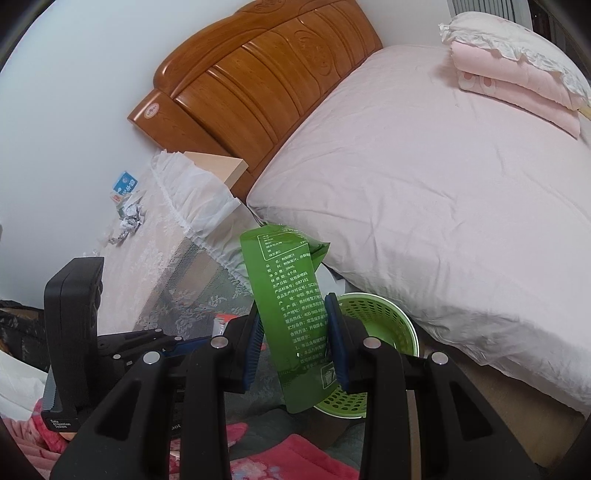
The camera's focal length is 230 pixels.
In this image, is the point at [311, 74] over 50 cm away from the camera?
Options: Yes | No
Yes
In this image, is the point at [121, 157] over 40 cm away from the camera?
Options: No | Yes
Yes
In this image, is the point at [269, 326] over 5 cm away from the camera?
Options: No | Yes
Yes
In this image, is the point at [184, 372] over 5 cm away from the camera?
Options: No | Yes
Yes
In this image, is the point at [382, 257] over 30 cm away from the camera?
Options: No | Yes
Yes
